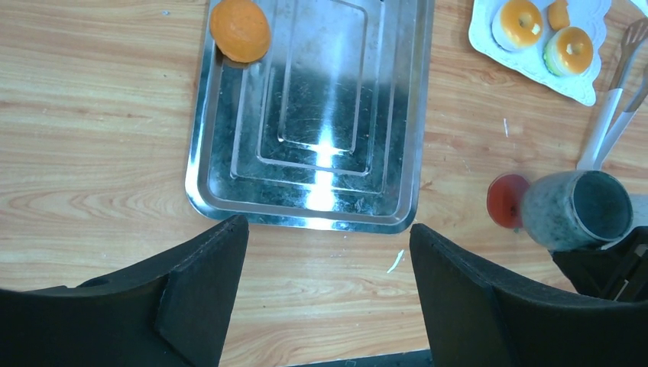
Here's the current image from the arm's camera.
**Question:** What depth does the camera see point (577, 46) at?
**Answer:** 18.3 in

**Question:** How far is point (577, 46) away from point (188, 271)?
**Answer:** 23.1 in

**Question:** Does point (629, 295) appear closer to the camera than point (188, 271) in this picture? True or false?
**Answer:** False

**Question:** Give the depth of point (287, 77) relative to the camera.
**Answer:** 14.1 in

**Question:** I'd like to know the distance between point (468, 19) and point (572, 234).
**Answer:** 11.9 in

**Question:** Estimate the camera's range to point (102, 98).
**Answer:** 11.9 in

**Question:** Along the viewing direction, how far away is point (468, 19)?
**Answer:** 17.5 in

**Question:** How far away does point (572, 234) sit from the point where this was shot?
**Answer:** 14.1 in

